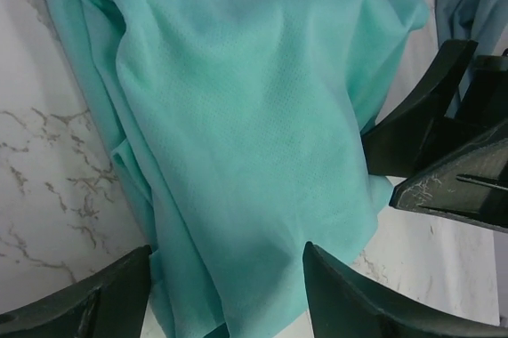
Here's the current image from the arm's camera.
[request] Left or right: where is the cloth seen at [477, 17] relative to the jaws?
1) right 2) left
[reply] 1) right
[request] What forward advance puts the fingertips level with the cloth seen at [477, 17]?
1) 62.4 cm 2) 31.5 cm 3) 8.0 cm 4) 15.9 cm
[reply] 2) 31.5 cm
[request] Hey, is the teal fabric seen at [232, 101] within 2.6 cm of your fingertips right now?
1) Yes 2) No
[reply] 2) No
